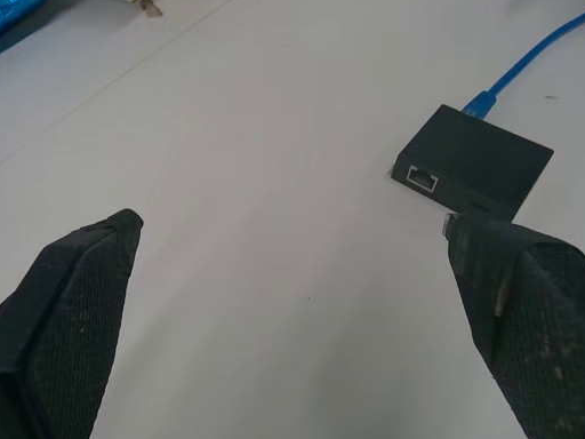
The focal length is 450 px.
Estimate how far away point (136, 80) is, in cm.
29.3
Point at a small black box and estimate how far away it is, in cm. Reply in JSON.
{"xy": [471, 165], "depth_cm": 20.4}
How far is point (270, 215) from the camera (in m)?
0.22
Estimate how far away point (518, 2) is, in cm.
31.0
